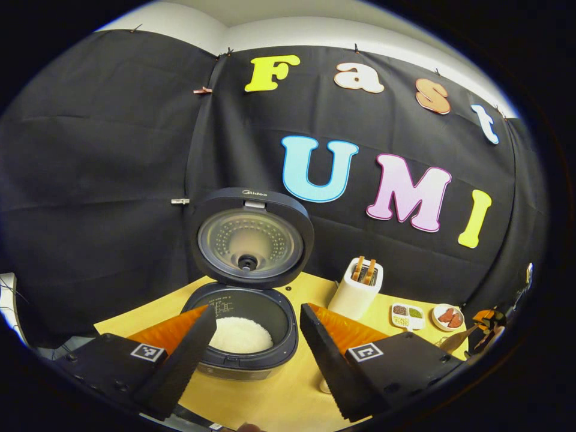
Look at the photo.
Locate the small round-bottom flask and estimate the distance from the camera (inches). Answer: I can't find the small round-bottom flask in this picture.
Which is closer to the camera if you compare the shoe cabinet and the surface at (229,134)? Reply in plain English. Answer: No shoe cabinet in view, so I can't say.
